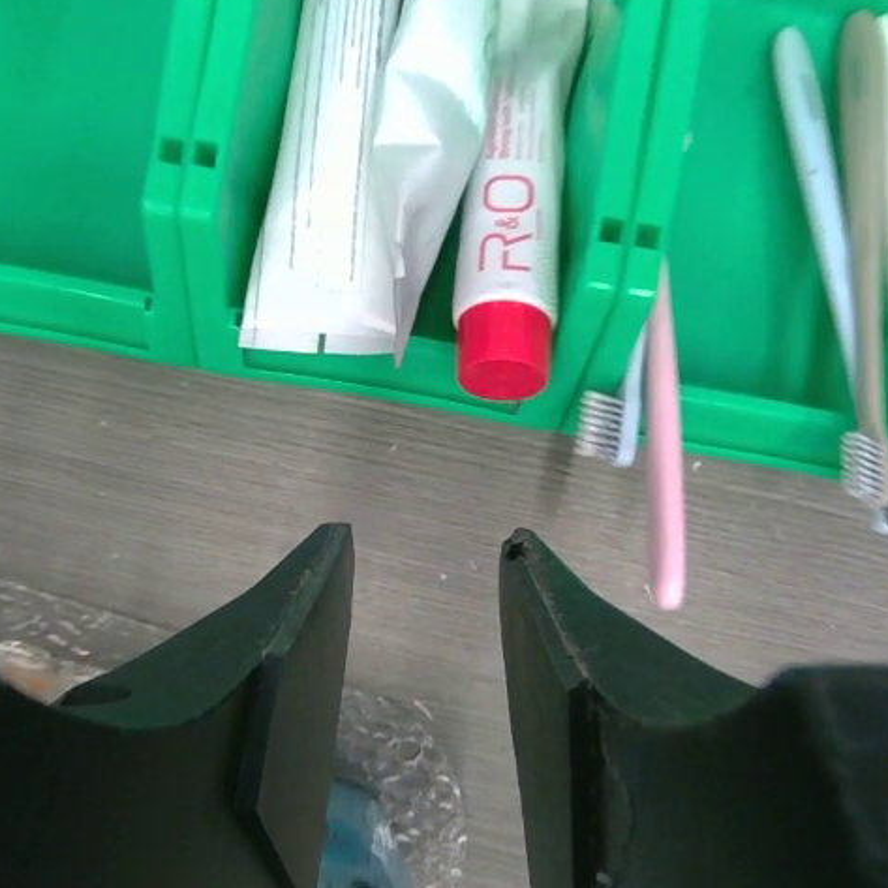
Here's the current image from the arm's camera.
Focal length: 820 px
jaw tips to the toothpaste tube located at [504, 288] forward along the approach axis: 0.101 meters.
the toothpaste tube located at [504, 288] lateral side vs the fingertips: Right.
